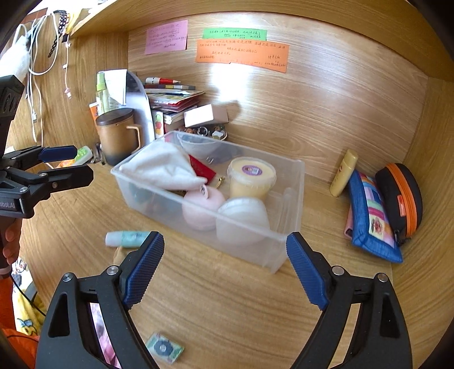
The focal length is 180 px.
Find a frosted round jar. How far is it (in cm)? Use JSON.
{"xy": [251, 176], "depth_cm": 23.1}
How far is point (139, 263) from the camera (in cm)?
7.6
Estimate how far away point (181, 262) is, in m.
0.207
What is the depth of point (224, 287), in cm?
18.6
